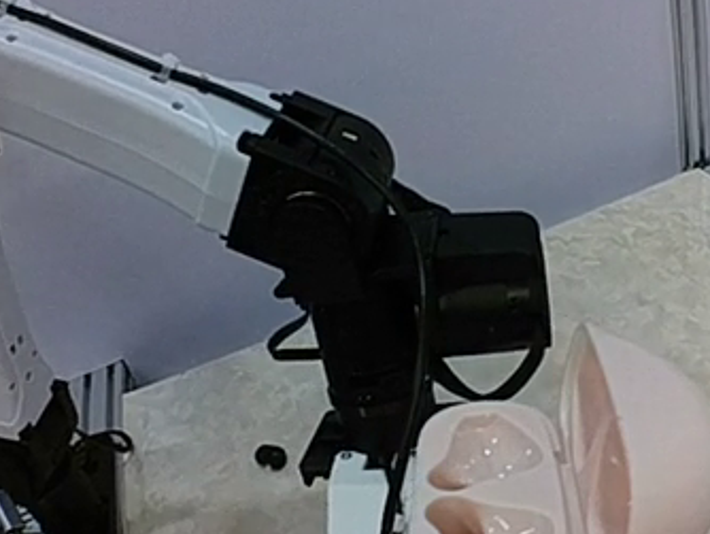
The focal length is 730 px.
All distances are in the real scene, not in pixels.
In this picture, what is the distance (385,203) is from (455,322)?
0.067 meters

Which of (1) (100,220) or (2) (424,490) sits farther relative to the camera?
(1) (100,220)

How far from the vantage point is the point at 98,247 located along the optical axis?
72.3cm

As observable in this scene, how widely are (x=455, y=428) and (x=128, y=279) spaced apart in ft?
2.287

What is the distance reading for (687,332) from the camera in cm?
57.9

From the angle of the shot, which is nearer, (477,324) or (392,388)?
(477,324)

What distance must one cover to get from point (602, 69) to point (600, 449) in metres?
0.760

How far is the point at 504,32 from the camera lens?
28.00 inches

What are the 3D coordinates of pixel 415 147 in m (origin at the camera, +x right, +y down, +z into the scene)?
(0.063, -0.124, 0.751)

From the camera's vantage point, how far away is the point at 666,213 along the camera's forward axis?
2.405ft

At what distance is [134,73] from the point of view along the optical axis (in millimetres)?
329

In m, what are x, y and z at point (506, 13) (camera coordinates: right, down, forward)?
(0.151, -0.259, 0.700)

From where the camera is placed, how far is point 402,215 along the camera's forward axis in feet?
1.145

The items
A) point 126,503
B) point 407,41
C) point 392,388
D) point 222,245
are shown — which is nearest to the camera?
point 392,388

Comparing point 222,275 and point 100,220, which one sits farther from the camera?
point 222,275

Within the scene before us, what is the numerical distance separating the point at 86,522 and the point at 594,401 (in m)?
0.575

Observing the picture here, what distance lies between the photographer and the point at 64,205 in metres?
0.692

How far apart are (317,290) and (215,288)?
0.451 m

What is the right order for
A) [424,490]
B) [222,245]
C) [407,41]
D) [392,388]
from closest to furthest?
[424,490], [392,388], [407,41], [222,245]

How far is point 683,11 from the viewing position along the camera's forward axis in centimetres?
73.1

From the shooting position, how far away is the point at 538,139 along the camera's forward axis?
782 mm

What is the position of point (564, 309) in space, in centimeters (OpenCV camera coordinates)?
(19.4, 4.1, 65.7)

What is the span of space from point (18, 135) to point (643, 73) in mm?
683
